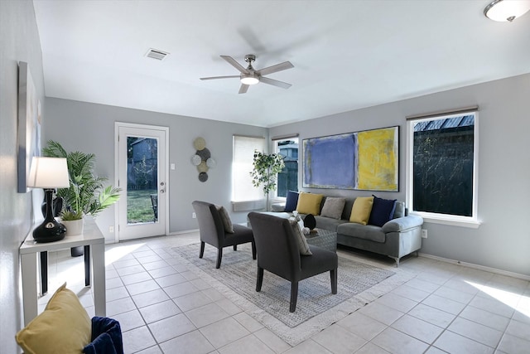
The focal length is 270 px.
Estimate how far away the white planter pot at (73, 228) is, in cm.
211.7
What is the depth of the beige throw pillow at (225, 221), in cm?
360.2
